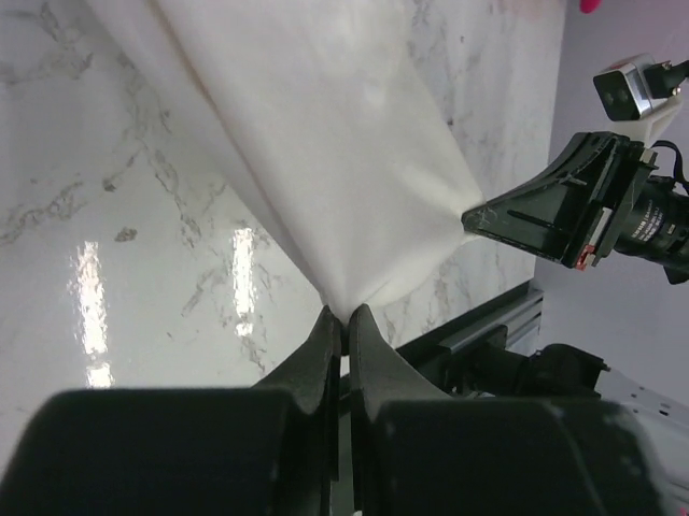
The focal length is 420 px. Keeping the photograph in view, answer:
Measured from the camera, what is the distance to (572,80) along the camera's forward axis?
0.729 m

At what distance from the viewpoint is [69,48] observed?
0.179 metres

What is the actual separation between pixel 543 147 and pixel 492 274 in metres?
0.247

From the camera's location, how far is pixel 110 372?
21.4 centimetres

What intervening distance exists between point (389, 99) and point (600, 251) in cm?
19.3

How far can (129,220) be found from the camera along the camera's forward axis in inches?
8.25

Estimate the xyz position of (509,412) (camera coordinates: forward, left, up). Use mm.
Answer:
(32, -12, -12)

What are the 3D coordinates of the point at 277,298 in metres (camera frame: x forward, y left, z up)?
(0.293, 0.051, -0.027)

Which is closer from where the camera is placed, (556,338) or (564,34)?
(564,34)

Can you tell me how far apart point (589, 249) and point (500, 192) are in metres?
0.280

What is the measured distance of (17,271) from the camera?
17.8cm

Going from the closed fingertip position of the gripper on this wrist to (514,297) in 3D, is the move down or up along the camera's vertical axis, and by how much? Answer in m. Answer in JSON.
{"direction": "down", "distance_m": 0.045}

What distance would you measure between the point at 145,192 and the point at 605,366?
1.687 feet

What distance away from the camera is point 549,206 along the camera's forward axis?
31.7cm

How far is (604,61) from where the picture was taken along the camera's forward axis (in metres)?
0.697

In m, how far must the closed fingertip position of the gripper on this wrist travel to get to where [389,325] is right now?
0.266

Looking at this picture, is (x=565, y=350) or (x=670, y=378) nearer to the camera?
(x=565, y=350)

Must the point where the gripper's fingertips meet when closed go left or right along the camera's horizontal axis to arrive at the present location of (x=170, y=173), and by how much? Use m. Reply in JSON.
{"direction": "left", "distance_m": 0.093}

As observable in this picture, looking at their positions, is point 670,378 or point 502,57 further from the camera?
point 670,378

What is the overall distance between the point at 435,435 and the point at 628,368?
88.0 centimetres

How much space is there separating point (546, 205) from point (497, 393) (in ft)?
1.037

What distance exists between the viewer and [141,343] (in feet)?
0.735

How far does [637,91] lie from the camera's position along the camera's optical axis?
0.304 metres

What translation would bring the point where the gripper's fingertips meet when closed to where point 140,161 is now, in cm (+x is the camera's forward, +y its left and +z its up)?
(5.9, 10.3, 6.7)

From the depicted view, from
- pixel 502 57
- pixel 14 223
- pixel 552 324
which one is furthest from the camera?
pixel 552 324

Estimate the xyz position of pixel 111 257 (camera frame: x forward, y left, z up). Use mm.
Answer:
(206, 117, 1)

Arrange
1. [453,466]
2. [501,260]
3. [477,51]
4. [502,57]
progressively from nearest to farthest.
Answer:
[453,466]
[477,51]
[502,57]
[501,260]
